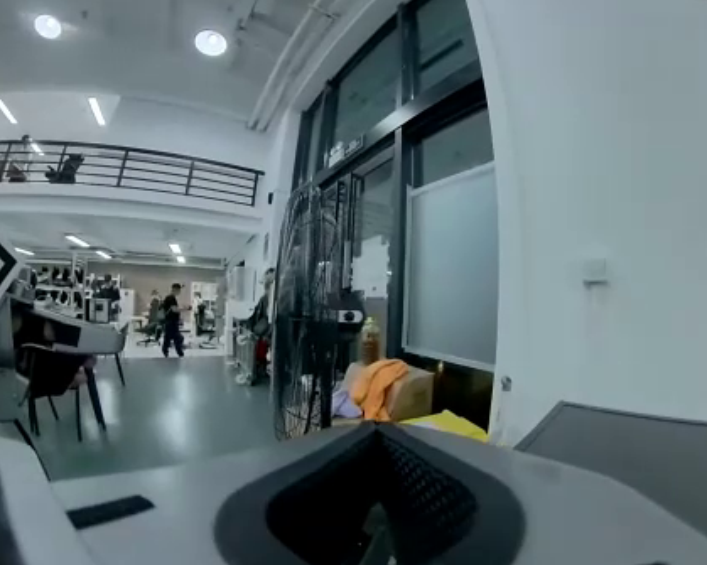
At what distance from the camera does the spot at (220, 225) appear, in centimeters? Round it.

453 cm

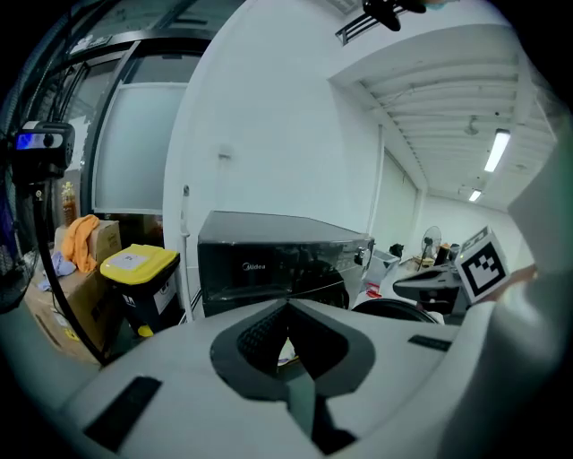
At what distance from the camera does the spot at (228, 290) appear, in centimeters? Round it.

25 cm

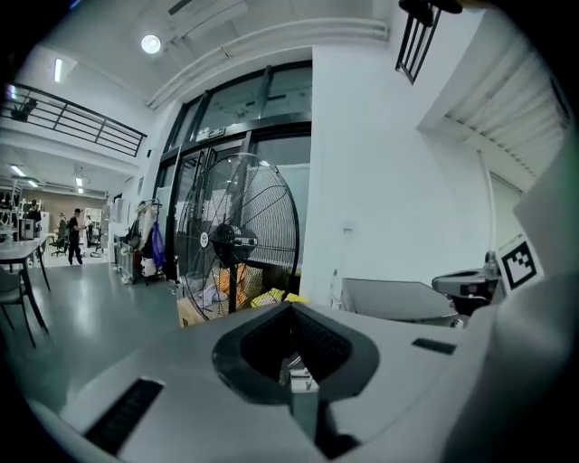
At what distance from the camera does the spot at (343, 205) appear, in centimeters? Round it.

112 cm

